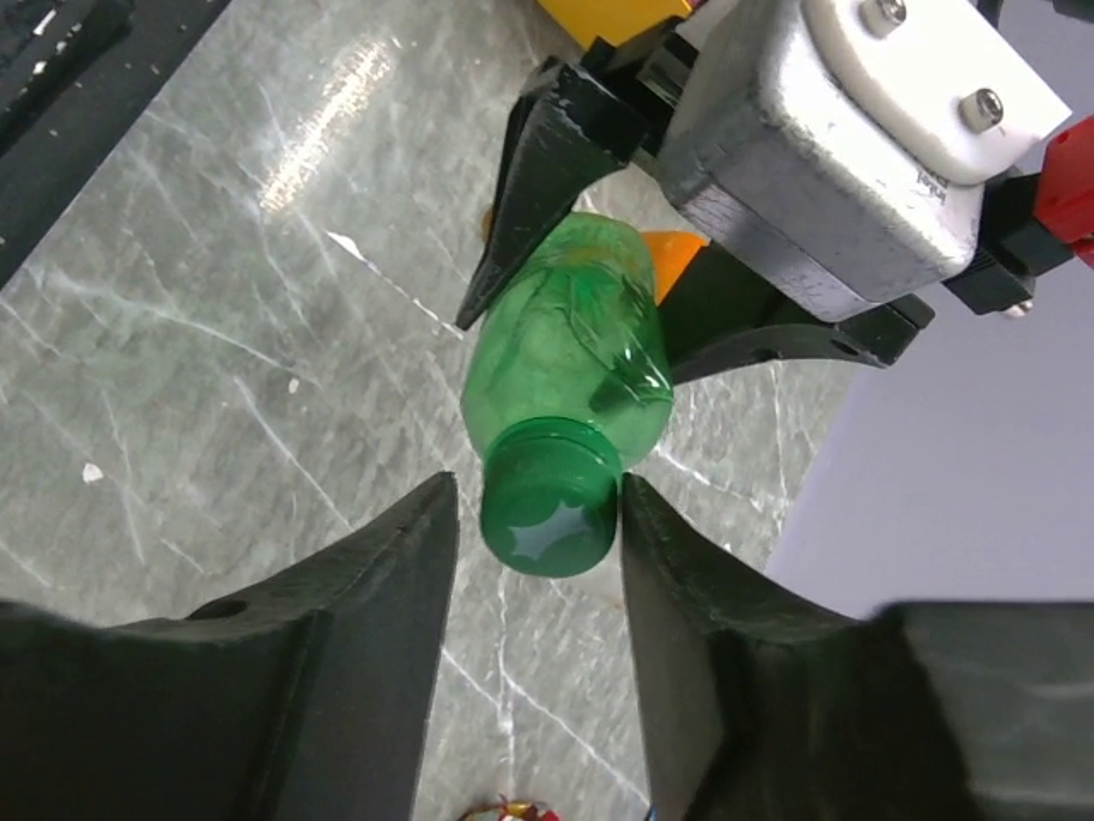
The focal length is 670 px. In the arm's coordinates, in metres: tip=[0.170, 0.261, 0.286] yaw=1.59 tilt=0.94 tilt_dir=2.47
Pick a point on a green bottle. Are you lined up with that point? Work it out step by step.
Green bottle: pixel (568, 394)
Spot straight below the gripper: (535, 490)
Gap right in the picture ≈ 0.022 m
Gap up in the picture ≈ 0.017 m
Picture right, in the arm's axes = (cos(yaw), sin(yaw)) = (cos(1.59), sin(1.59)) = (-0.019, 1.000)
Picture up, in the arm's axes = (-sin(yaw), cos(yaw)) = (-1.000, -0.019)
Move = gap right * picture right + gap up * picture up = 0.022 * (-0.019, 1.000) + 0.017 * (-1.000, -0.019) = (-0.017, 0.022) m
Target = tip + move = (0.170, 0.261) + (-0.017, 0.022) = (0.153, 0.283) m
Distance to move = sqrt((-0.017)^2 + 0.022^2) = 0.028 m
Lined up (within 0.02 m)? 0.028 >= 0.02, so no
